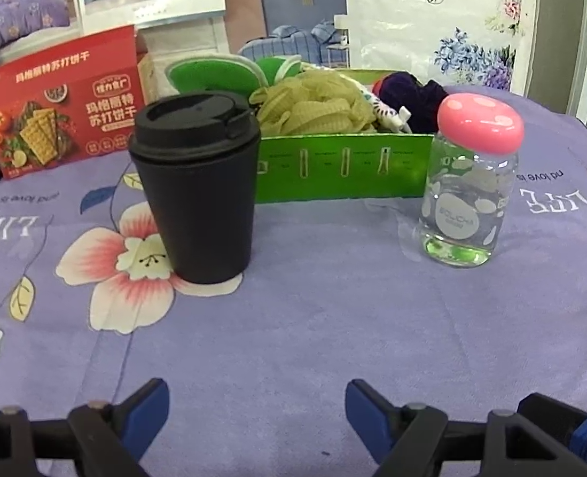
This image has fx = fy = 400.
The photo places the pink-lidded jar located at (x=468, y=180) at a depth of 0.266 m.
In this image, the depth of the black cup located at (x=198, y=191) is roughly 0.235 m.
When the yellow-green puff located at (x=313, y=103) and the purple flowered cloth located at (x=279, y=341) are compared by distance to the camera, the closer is the purple flowered cloth.
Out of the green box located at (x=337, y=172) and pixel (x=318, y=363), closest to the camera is pixel (x=318, y=363).
